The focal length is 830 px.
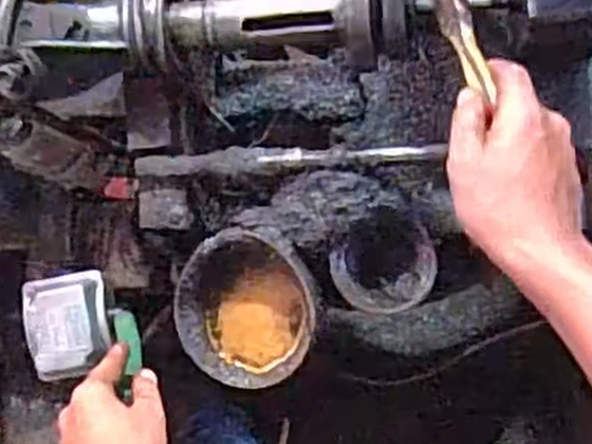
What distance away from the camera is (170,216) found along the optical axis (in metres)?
0.685

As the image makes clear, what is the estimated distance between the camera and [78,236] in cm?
77.1

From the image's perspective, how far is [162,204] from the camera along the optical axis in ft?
2.236

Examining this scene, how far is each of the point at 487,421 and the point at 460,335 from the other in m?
0.282

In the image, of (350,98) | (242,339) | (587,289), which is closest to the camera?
(587,289)

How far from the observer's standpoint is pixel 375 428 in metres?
1.306

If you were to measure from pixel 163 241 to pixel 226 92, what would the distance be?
153mm

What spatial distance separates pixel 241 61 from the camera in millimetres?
801

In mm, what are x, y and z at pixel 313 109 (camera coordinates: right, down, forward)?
(16, -106, 788)

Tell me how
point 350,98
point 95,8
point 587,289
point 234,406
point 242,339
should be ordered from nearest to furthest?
point 587,289 → point 95,8 → point 242,339 → point 350,98 → point 234,406

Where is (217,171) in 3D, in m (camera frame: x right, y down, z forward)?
(-0.063, -0.040, 0.673)

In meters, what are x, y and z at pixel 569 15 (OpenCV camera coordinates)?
(0.174, -0.132, 0.526)

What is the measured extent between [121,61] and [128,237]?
17.1 centimetres

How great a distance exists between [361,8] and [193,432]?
854 mm

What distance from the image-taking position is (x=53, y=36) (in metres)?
0.627

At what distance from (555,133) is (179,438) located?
941 millimetres

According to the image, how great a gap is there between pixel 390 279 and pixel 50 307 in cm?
28.9

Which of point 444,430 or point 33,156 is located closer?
point 33,156

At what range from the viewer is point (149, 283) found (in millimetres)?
760

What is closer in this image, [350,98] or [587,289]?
[587,289]

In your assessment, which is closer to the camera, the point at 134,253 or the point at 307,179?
the point at 307,179

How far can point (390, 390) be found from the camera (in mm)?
1309

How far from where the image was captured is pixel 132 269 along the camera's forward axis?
771mm
